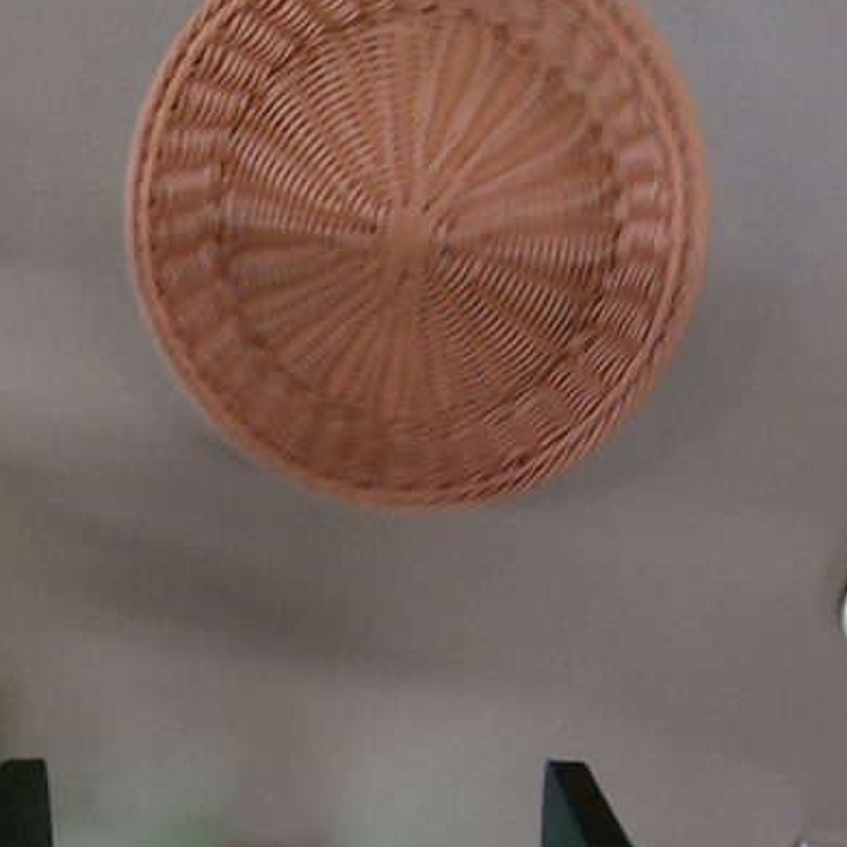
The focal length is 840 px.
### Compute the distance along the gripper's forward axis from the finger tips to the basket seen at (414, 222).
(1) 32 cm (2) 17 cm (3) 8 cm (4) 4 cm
1

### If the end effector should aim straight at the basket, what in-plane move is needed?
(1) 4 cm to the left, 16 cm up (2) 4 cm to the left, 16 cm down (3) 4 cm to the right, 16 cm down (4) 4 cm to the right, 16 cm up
4

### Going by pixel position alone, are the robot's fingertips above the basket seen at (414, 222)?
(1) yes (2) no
2

